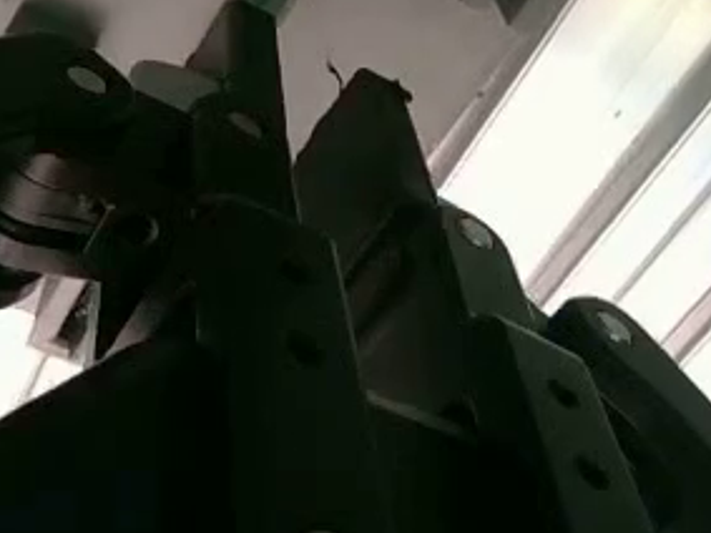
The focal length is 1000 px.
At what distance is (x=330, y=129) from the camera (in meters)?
0.154

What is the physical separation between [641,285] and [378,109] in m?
0.119

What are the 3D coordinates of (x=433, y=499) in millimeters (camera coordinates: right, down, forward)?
(6, 19, 89)

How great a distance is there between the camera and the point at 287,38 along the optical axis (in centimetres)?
19.3

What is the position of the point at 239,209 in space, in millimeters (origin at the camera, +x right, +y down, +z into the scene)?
(-12, -6, 100)

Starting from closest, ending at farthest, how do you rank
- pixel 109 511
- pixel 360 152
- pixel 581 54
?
pixel 109 511 < pixel 360 152 < pixel 581 54

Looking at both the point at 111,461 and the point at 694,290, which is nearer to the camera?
the point at 111,461

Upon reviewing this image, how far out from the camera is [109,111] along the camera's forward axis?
0.114 meters

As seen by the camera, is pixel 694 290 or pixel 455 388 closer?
pixel 455 388

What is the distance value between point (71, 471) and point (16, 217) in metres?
0.042

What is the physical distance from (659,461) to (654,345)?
2.2 centimetres

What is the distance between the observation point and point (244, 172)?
11.2cm

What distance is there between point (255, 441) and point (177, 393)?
0.45 inches

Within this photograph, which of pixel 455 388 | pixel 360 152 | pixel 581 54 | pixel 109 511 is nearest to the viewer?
pixel 109 511

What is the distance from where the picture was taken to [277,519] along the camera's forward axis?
2.75 inches

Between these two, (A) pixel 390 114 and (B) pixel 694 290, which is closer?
(A) pixel 390 114

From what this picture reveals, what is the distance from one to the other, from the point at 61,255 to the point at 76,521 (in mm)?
45

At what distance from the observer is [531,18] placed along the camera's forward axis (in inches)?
6.81

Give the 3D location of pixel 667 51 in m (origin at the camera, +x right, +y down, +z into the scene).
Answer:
(0.064, -0.044, 0.209)

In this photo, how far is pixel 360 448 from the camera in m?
0.080

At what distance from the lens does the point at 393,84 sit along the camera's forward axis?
0.158m

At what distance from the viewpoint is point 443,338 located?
11.0 cm
